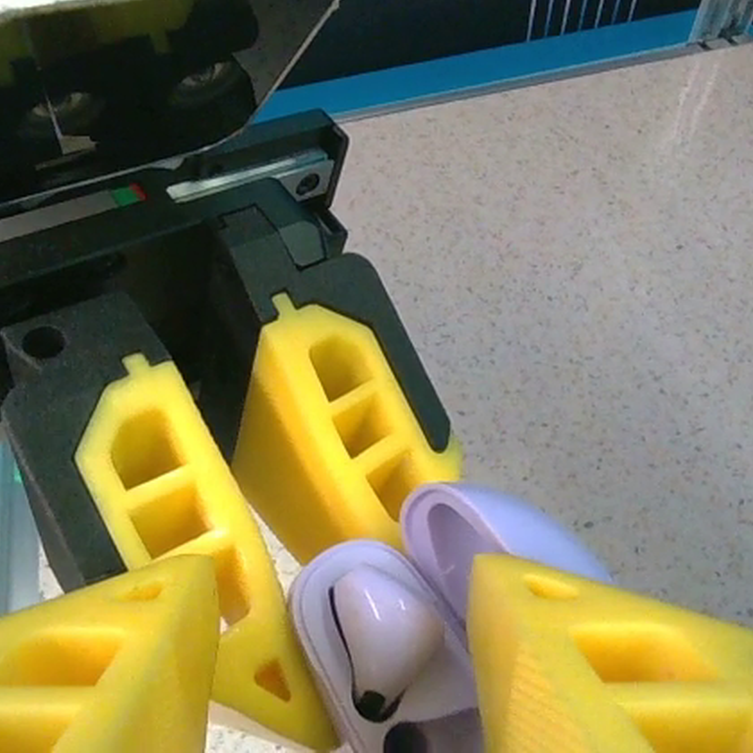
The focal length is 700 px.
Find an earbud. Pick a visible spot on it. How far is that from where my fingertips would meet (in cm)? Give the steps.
Where the fingertips would meet: pixel (343, 590), depth: about 9.3 cm
Earbud: pixel (391, 628), depth: about 9.3 cm
Ahead = object depth - fingertip depth = 9.3 - 9.3 = 0.0 cm
Right of the fingertips: about 0.6 cm
Down from the fingertips: about 0.5 cm
Total distance = sqrt(ahead^2 + right^2 + down^2) = sqrt(0.0^2 + 0.6^2 + 0.5^2) = 0.8 cm
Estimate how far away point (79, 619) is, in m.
0.071
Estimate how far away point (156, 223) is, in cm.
11.9
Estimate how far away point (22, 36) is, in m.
0.064
